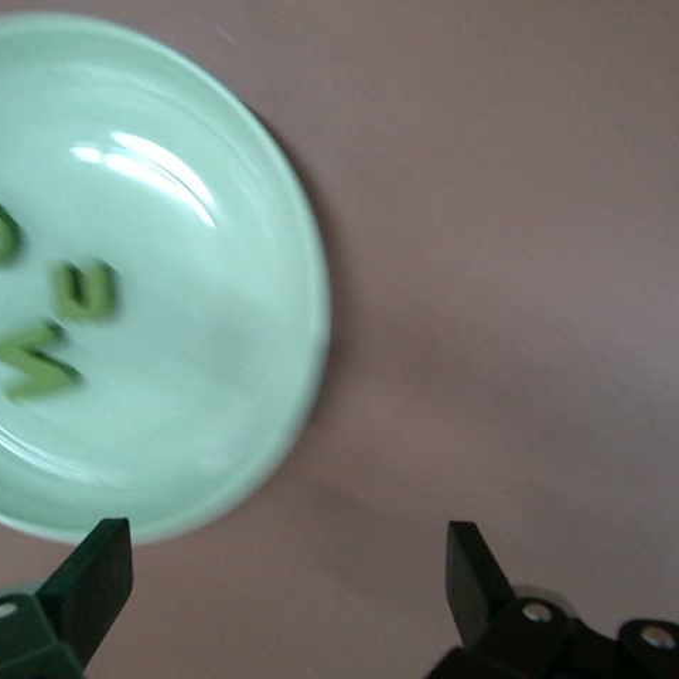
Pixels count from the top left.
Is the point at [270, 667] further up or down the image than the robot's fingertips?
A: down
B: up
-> A
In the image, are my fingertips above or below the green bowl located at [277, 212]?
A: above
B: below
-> B
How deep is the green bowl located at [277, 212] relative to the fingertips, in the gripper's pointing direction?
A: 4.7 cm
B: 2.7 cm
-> A
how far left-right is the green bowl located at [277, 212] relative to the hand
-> left 0.6 cm
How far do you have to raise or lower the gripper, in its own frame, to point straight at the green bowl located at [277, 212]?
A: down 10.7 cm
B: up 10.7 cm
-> B
